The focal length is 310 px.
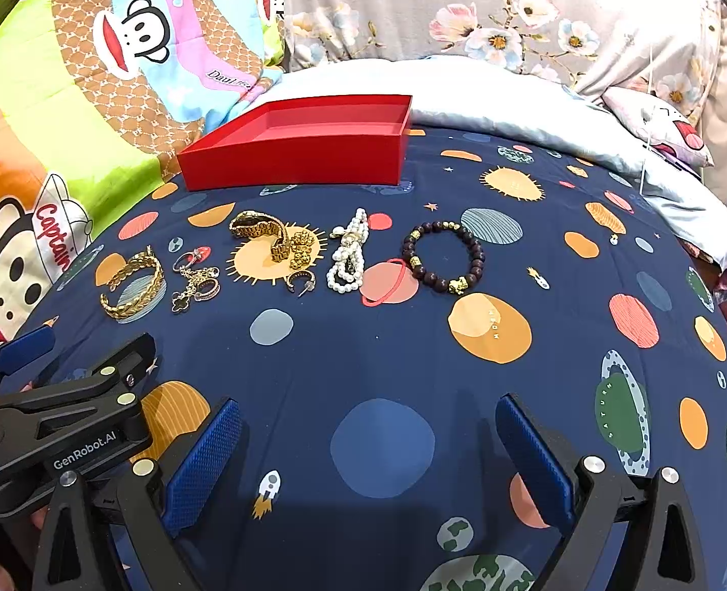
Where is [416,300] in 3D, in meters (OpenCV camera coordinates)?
(0.029, 0.003, 0.175)

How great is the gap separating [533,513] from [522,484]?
0.046ft

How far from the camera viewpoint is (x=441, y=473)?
108 millimetres

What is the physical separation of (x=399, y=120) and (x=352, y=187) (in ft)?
0.807

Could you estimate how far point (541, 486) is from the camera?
67mm

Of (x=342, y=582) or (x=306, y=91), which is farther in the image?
(x=306, y=91)

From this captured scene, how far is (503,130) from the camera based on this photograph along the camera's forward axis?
16.02 inches

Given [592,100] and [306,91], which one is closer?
[306,91]

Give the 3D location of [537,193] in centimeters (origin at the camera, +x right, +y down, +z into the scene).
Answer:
(17.6, -10.6, 27.3)

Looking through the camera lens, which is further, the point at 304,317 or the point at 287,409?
the point at 304,317

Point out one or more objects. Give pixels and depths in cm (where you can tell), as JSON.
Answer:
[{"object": "pearl strand", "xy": [349, 258]}, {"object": "black clover charm", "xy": [181, 302], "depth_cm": 18.0}, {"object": "gold watch", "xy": [267, 235], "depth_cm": 23.0}, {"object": "gold cuff bangle", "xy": [132, 287]}, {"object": "pale blue duvet", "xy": [495, 103], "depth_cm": 49.8}, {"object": "empty red box", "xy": [297, 157], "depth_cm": 26.7}]

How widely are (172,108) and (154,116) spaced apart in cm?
6.8

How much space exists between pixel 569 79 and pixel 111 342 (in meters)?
1.448

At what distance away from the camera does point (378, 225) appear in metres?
0.230

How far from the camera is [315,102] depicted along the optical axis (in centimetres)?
43.1

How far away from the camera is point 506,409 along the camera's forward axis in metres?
0.100

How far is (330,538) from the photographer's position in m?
0.091

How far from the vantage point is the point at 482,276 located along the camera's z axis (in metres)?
0.188
